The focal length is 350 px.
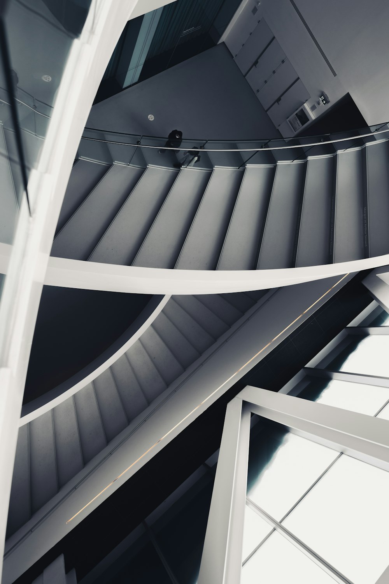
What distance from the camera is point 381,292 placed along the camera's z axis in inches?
262

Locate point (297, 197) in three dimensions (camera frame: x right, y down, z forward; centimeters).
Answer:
(190, -174, 637)

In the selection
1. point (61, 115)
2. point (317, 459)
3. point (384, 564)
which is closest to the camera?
point (61, 115)

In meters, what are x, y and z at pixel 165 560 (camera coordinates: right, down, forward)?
(-0.53, 4.83, 6.21)

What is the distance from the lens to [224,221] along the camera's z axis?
5.99 m

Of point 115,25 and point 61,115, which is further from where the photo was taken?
point 115,25

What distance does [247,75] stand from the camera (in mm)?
10758

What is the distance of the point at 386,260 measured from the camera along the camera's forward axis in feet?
18.0

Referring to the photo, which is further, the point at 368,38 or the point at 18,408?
the point at 368,38

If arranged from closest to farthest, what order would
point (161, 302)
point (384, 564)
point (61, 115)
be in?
point (61, 115), point (384, 564), point (161, 302)

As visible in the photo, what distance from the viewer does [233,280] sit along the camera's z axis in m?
4.84

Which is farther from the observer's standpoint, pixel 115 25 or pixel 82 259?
pixel 82 259

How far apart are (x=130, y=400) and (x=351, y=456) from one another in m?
5.03

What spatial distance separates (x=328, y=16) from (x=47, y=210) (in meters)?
9.02

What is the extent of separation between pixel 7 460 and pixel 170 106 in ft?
31.8

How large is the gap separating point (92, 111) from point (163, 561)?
999 cm

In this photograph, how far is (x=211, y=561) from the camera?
4.30 m

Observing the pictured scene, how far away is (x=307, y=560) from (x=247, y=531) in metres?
1.06

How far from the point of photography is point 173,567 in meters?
5.99

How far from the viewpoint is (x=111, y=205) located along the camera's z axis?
18.1ft

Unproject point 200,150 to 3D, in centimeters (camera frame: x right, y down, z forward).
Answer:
(10, -235, 571)

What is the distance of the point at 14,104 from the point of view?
5.04ft

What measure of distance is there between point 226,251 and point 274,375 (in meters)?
3.26
